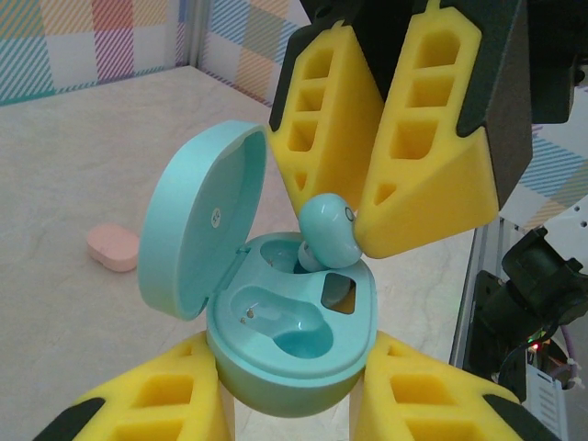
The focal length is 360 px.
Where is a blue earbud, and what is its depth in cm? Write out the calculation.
Pixel: (330, 231)
Edges: (317, 194), (332, 268)
Size in the image = sqrt((332 - 317)^2 + (268 - 194)^2) = 76 px
Actual size: about 2.0 cm
Depth = focal length * actual size / size in the image = 360 * 2.0 / 76 = 9.5 cm
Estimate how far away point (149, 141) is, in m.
0.567
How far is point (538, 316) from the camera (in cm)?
40.0
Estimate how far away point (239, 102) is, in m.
0.762
